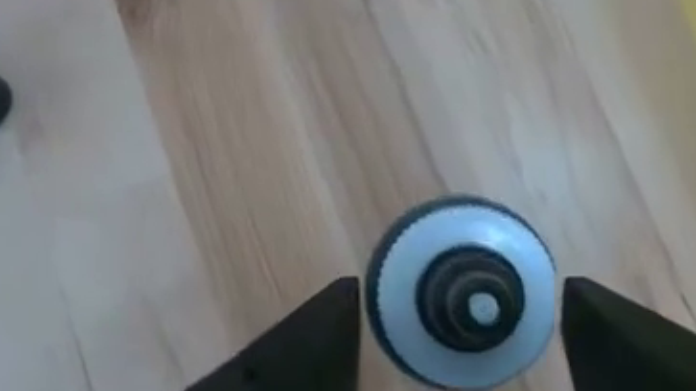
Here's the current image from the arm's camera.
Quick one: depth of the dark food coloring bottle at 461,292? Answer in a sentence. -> The depth is 8.7 cm.
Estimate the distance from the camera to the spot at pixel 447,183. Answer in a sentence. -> That's 18.7 cm.
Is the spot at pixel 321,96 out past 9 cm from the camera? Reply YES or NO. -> YES.
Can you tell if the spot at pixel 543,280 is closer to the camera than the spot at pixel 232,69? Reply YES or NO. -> YES.
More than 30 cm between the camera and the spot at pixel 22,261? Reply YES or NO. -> NO.
